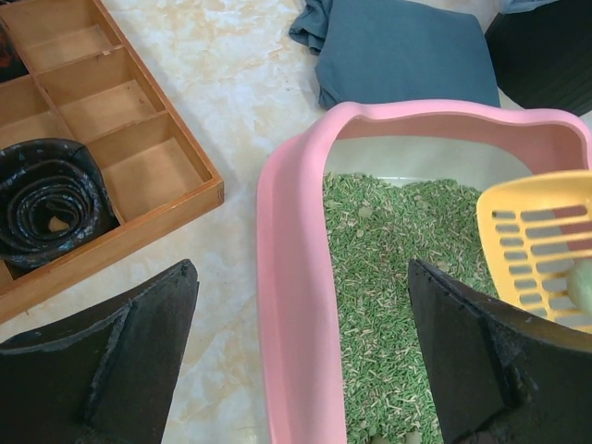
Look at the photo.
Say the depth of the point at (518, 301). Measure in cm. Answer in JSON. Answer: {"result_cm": 19.9}
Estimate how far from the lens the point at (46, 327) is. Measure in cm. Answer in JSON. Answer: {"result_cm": 8.2}
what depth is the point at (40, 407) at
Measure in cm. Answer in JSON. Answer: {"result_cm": 6.2}
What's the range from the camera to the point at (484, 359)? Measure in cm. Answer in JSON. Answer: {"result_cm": 8.6}
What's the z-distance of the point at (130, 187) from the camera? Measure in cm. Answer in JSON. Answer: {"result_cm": 34.1}
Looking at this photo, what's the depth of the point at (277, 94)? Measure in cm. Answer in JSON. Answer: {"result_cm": 41.5}
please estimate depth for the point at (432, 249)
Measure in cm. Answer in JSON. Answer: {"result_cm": 34.1}
